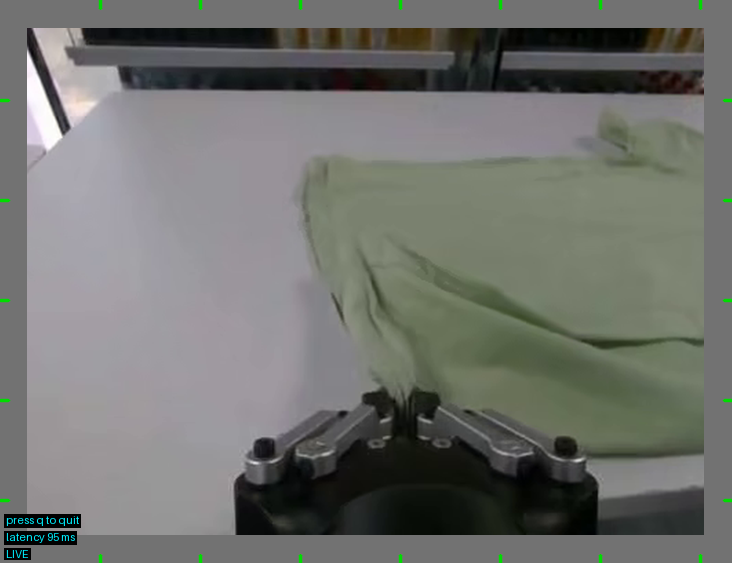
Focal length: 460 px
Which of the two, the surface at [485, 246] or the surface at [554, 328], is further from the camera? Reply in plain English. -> That would be the surface at [485, 246].
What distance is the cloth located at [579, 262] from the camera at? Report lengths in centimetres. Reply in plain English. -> Maybe 33.7 cm.
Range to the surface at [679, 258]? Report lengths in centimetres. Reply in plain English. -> Estimated at 34.4 cm.
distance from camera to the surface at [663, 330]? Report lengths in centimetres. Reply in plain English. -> 28.0 cm.
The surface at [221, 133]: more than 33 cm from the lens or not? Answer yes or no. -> yes
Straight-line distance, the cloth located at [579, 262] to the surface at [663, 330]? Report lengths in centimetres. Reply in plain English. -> 7.7 cm
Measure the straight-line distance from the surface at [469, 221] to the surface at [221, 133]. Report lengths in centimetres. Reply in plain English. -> That's roughly 30.3 cm.
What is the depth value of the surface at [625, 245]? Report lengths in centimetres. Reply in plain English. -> It's about 35.3 cm away.
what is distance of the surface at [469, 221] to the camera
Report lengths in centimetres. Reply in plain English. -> 37.9 cm or so.
